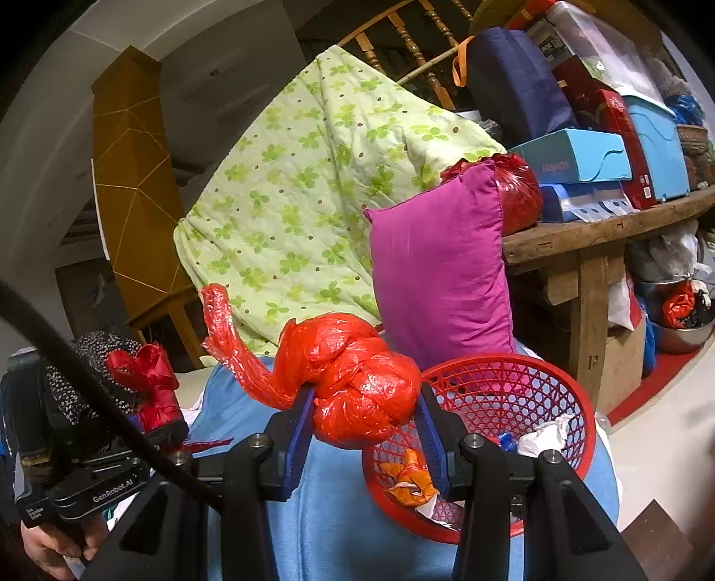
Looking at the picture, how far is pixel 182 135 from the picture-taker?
2428mm

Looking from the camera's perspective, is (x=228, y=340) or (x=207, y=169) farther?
(x=207, y=169)

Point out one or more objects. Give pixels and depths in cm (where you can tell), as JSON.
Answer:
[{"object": "knotted red plastic bag", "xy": [353, 380], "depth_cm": 11.3}, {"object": "wooden table", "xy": [595, 237]}, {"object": "bow", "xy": [148, 380], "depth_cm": 17.9}, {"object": "red mesh basket", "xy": [487, 389]}]

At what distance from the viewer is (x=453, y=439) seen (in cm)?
8.2

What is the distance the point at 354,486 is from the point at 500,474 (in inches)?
14.50

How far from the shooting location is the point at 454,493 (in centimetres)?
6.4

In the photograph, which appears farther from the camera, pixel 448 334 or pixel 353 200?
pixel 353 200

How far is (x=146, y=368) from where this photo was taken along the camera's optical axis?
0.188m

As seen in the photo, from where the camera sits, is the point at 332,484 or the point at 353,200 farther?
the point at 353,200

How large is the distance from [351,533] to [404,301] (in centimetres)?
39.2

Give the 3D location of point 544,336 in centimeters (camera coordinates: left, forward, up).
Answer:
(-53.2, 66.7, -6.3)

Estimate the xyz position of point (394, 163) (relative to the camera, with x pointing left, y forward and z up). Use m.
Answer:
(-0.093, 0.696, 0.434)

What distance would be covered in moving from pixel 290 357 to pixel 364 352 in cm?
3.9

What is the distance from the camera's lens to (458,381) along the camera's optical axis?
0.342m

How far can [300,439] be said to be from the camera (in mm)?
88

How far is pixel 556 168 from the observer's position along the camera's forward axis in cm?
39.4

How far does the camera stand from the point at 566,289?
434 millimetres

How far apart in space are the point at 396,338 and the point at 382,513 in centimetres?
36.4
